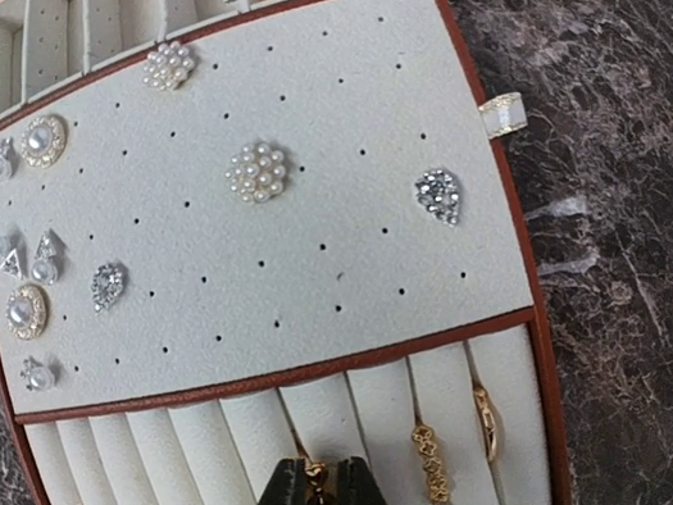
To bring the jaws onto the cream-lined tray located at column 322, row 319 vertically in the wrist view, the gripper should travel 32 mm up.
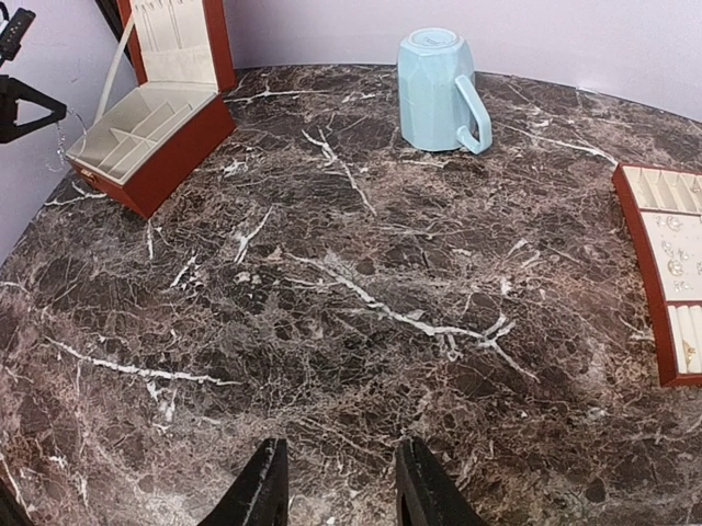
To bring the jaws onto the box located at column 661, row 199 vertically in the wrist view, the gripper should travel 30 mm up.
